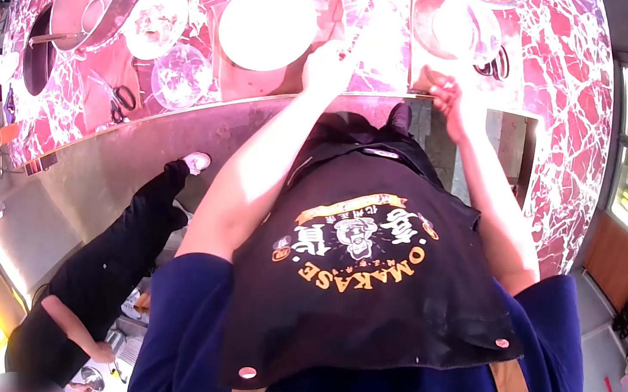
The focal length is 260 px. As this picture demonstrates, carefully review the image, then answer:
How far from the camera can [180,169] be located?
1348 mm

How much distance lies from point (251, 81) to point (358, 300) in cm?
47.4

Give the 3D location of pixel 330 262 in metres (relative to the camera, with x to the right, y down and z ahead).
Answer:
(0.015, 0.059, 0.231)

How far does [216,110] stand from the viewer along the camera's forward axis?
4.250ft

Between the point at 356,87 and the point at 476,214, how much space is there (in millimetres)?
328

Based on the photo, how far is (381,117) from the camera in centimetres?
124.8

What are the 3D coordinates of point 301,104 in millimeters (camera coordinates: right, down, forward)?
(-19, -138, 381)

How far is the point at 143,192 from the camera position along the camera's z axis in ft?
3.502

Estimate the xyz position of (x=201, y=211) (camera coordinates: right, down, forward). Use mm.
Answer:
(-142, 19, 312)

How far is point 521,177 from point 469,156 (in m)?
0.359

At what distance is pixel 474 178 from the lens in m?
0.359

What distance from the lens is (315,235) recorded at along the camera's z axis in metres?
0.254

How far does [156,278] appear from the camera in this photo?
25.1 cm

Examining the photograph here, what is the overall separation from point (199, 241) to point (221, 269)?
2.09 inches

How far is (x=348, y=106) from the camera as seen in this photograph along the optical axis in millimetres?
1237

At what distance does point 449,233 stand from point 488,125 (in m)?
1.350

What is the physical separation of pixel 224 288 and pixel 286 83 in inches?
16.40

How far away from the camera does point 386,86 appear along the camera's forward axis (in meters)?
0.487
